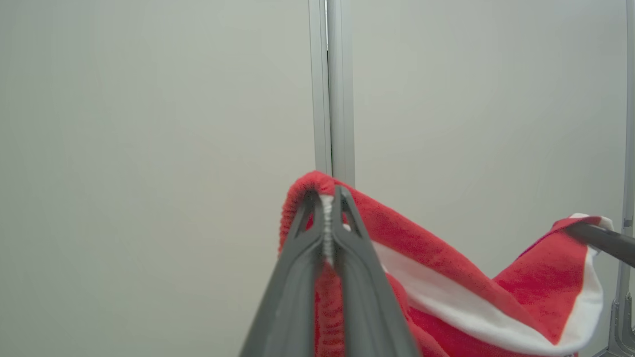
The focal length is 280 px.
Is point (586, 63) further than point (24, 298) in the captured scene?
Yes

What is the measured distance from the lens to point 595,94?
0.703 meters

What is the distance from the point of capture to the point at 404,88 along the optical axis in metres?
0.476

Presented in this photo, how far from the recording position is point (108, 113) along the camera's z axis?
329 mm

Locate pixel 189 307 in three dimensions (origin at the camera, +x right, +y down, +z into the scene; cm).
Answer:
(-16.9, 17.1, 37.5)

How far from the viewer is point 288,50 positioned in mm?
402

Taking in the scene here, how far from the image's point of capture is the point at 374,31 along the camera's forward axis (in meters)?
0.449

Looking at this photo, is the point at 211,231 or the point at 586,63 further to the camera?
the point at 586,63

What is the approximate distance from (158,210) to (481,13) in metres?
0.661

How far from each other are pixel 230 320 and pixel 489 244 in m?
0.533

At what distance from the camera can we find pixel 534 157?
0.619m

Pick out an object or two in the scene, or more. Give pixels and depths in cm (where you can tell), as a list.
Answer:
- metal post [335,75]: 43.4 cm
- garment [455,298]

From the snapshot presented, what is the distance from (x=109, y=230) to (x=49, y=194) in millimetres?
71

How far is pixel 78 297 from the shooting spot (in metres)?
0.329

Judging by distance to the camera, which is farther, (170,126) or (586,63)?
(586,63)

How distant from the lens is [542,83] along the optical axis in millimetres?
610

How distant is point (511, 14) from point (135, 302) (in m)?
0.837

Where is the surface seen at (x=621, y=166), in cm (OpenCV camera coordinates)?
(95.4, -3.7, 78.9)
